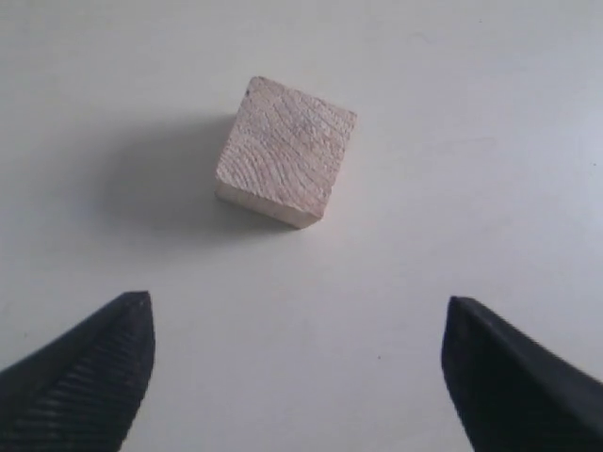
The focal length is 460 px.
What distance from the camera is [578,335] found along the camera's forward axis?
0.862ft

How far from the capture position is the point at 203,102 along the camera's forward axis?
0.814 feet

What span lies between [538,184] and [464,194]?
47 millimetres

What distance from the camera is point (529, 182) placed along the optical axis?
27.3 cm

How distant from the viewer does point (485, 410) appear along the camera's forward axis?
98 mm

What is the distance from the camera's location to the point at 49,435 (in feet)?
0.238

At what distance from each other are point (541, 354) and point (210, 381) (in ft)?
0.572

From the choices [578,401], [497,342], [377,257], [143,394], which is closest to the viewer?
[578,401]

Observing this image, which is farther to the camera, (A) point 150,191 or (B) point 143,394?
(A) point 150,191

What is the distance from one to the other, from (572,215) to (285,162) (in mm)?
184

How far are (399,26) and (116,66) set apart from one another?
16.1 cm

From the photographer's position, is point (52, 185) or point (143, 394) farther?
point (52, 185)

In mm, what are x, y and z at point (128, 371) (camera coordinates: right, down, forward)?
(-38, 37, 103)

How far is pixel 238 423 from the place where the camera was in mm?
227

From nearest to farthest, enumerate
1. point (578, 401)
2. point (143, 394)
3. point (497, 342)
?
point (578, 401) < point (497, 342) < point (143, 394)

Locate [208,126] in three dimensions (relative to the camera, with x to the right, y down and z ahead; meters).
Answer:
(-0.048, -0.042, 0.247)

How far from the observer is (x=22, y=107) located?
233 millimetres

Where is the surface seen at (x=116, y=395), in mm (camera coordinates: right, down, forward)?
(-38, 40, 98)

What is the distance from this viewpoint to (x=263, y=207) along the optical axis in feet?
0.722

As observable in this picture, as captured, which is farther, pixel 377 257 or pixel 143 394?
pixel 377 257

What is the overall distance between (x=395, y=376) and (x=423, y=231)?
0.257ft

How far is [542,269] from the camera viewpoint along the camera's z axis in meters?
0.265

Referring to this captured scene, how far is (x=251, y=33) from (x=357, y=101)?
0.230 feet
